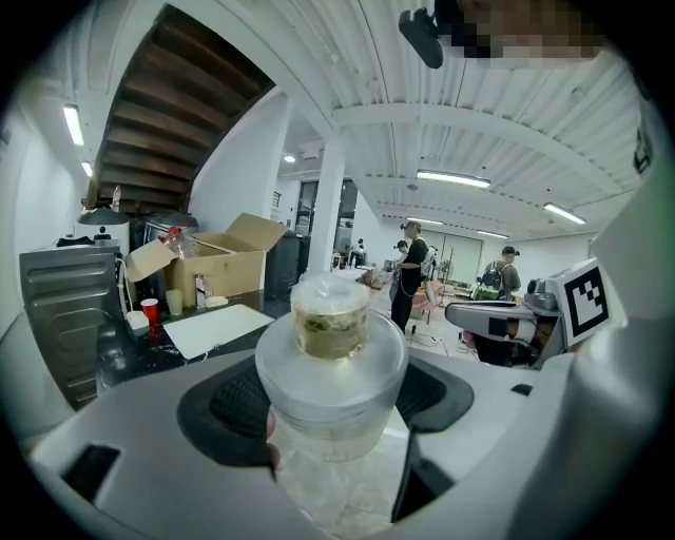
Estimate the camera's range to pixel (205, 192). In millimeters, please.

Roughly 1607 millimeters.

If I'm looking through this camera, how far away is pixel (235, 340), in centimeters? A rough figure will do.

Roughly 51 centimeters.

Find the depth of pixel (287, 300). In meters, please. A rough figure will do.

Roughly 1.00 meters.

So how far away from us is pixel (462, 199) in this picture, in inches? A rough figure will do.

Roughly 130 inches.

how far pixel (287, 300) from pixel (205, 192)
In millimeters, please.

Roughly 1937 millimeters.

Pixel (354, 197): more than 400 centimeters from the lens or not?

Yes.

